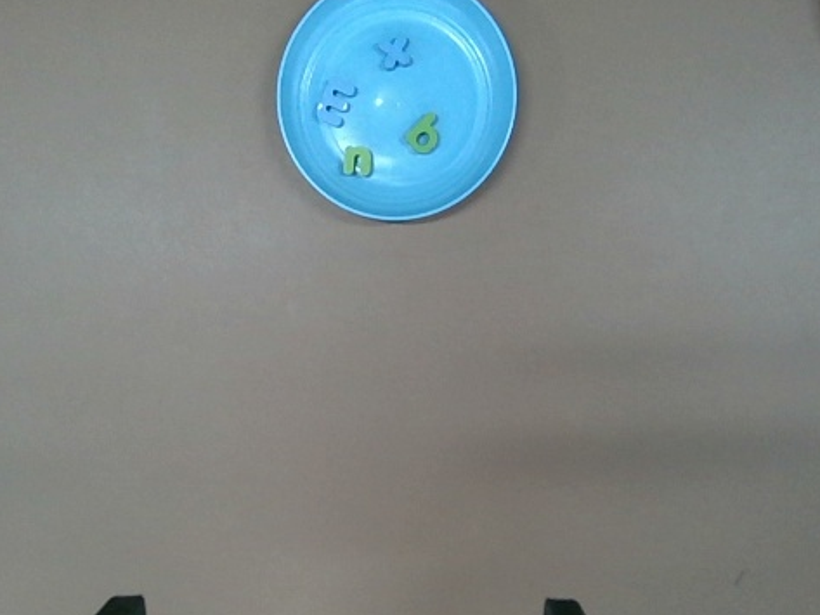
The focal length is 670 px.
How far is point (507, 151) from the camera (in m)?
0.584
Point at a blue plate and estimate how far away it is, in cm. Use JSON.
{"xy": [437, 47], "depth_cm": 56.6}
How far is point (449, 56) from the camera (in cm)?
56.7
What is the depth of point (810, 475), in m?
0.625
